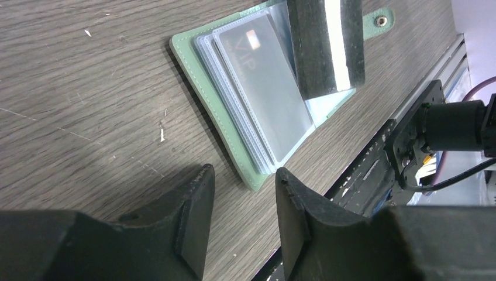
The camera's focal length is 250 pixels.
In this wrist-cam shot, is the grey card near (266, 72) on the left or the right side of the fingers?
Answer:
right
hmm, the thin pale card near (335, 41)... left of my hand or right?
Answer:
right
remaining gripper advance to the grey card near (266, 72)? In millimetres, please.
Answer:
around 54 millimetres
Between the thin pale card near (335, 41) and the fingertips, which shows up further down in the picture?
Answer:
the fingertips
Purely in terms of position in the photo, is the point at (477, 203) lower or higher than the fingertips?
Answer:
lower
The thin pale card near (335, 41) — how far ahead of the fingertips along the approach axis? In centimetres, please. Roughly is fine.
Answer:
around 8 centimetres
